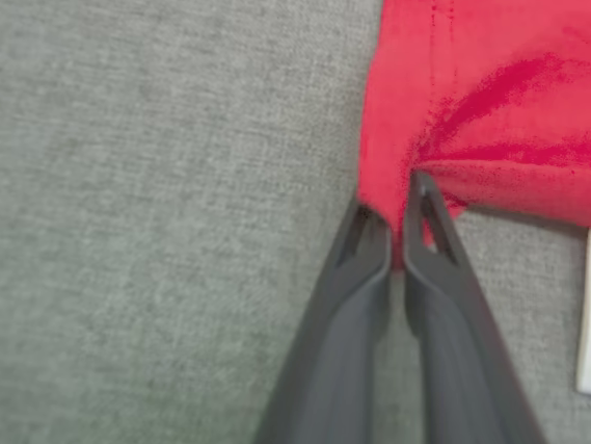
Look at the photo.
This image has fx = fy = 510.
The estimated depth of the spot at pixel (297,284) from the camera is 100mm.
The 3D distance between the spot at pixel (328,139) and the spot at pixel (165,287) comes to 42mm.
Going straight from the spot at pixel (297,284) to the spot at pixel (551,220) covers 56mm.
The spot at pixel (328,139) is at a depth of 110mm.
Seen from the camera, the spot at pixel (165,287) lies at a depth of 100mm.
